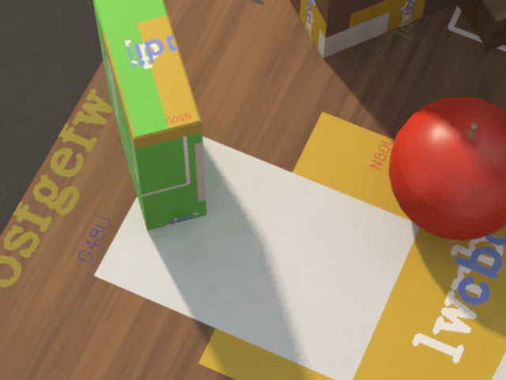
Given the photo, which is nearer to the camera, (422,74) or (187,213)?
(187,213)

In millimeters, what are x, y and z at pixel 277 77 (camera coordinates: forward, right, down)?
(668, 12, -54)

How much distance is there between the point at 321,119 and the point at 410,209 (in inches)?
3.05

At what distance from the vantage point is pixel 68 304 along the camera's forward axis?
2.022 feet

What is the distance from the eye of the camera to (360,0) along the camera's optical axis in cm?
64.0

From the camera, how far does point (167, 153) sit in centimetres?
57.1

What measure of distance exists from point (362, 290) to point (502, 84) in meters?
0.13

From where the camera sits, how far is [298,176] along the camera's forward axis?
0.65 m

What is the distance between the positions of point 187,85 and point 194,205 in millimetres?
77

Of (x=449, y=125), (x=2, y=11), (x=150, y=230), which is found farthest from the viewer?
(x=2, y=11)

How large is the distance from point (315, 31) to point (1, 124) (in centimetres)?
85.4

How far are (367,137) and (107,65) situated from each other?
13.0 centimetres

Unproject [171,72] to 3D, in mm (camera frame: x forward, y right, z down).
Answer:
(566, -33, -48)

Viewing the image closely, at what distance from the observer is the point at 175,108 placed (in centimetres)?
55.8

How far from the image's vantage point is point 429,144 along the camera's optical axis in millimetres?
591

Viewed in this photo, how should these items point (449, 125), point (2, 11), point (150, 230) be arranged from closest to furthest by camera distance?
1. point (449, 125)
2. point (150, 230)
3. point (2, 11)

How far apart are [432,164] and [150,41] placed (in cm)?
12.9

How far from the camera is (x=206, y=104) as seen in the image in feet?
2.17

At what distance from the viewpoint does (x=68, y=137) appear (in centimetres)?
65.3

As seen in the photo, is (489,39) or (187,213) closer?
(187,213)

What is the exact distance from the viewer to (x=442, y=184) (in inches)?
23.09

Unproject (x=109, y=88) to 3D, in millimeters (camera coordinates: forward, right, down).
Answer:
(636, -65, -46)

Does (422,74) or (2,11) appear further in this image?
(2,11)
